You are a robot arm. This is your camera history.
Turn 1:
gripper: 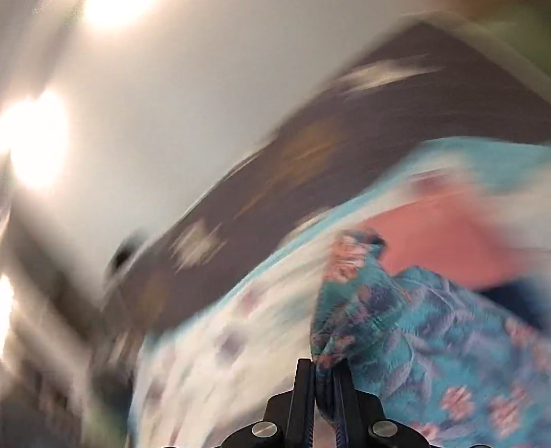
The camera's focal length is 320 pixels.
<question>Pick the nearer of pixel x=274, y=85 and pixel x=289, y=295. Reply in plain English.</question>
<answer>Should be pixel x=289, y=295.</answer>
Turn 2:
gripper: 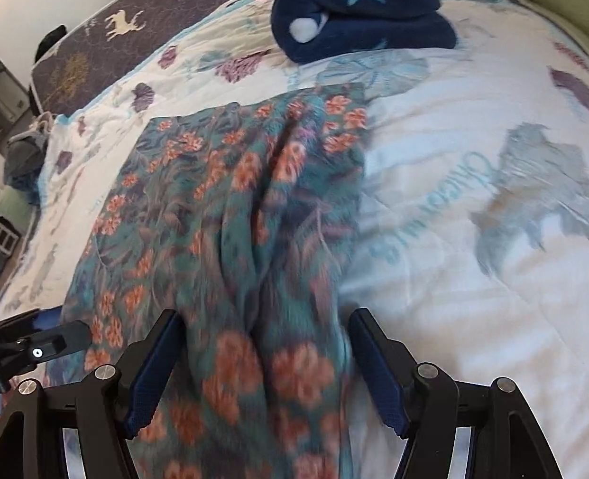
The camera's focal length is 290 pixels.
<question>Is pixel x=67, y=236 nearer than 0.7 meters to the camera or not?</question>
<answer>yes</answer>
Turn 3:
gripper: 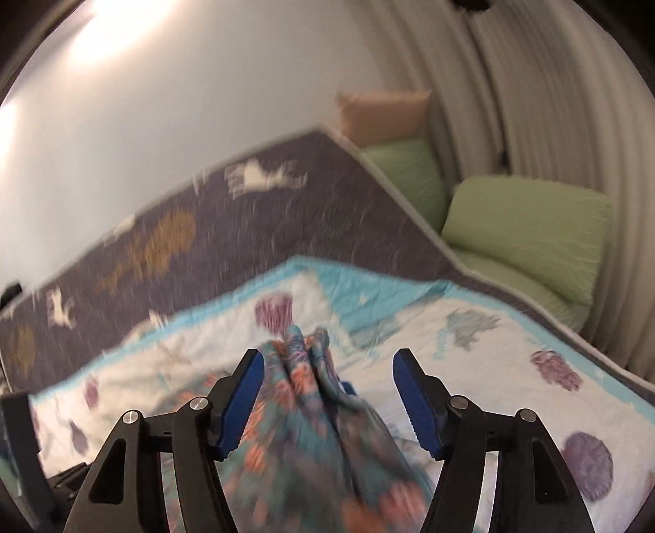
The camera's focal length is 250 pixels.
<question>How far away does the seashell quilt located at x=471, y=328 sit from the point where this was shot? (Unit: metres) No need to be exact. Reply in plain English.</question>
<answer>I'd say 0.36 meters.</answer>
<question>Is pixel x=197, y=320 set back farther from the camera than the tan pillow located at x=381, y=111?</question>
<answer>no</answer>
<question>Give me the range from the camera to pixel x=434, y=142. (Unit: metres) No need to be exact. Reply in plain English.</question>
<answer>Estimated at 0.89 meters.</answer>
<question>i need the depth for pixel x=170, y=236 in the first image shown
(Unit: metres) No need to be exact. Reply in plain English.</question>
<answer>Around 1.40 meters.</answer>
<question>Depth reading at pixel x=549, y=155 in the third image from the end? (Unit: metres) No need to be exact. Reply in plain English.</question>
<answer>Somewhere near 0.45 meters.</answer>
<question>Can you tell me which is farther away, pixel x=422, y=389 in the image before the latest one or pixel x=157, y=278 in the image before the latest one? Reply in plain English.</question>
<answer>Pixel x=157, y=278 in the image before the latest one is further away.</answer>
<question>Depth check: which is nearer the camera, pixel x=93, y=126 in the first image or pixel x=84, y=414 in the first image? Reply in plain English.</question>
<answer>The closer one is pixel x=84, y=414 in the first image.</answer>
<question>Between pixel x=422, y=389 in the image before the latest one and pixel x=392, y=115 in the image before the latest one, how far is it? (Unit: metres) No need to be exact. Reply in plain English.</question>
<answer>It's about 0.17 meters.</answer>
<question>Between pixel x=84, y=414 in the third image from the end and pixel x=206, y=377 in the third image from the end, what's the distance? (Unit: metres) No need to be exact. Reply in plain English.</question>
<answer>Just about 0.87 meters.</answer>
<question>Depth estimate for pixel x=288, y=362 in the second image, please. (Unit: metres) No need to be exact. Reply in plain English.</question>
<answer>Roughly 0.09 meters from the viewpoint.</answer>
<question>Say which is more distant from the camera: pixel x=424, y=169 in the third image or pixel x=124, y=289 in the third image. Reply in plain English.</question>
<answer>Pixel x=424, y=169 in the third image is more distant.</answer>
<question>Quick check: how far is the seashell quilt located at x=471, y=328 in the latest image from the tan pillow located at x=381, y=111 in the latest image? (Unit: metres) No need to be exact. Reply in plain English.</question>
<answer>Roughly 0.80 meters in a straight line.</answer>
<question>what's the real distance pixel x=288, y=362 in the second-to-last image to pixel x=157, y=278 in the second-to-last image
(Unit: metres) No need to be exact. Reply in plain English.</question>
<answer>Around 0.08 meters.</answer>
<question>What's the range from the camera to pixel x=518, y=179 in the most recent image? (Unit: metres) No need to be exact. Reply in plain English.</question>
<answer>The depth is 0.52 meters.</answer>
